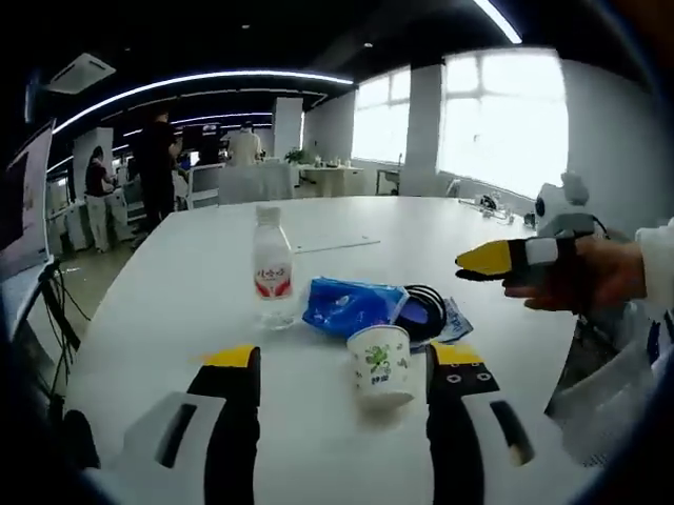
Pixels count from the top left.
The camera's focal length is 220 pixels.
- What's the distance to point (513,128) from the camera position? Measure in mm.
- about 1582mm
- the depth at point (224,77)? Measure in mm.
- about 3090mm
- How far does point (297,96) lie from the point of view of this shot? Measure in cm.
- about 499.5cm
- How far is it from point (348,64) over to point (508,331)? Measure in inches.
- about 183.1in
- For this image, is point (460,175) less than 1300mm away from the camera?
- no
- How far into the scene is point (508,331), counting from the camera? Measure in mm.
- about 299mm
